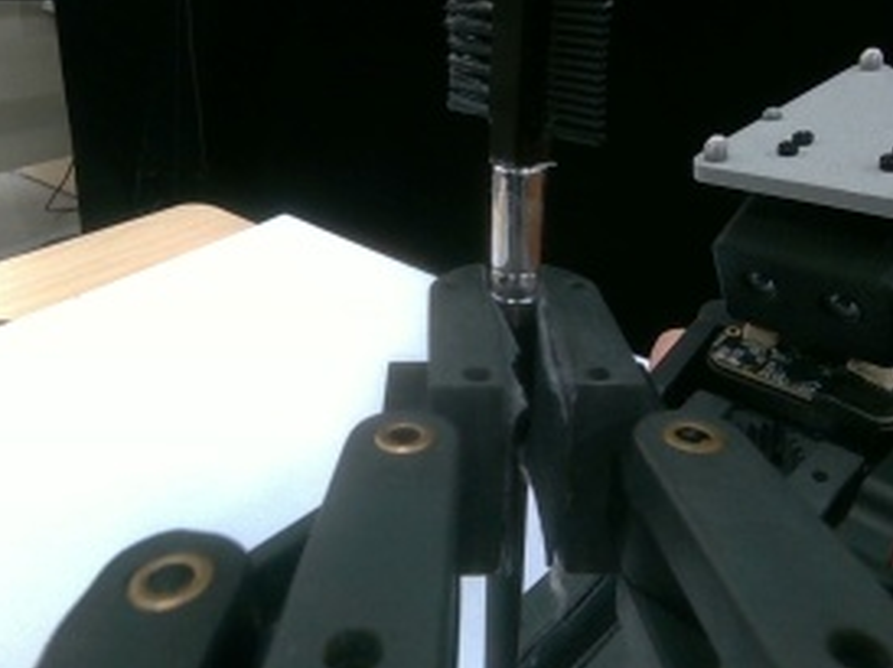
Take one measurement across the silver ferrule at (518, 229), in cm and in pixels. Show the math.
Actual span ≈ 1.9 cm
Edge pixels: (514, 302), (522, 168)
Span in the image = √((522 − 514)² + (302 − 168)²) = 134 px
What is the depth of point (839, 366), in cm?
16.6
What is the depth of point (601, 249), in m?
1.105
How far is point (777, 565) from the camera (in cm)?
5.4
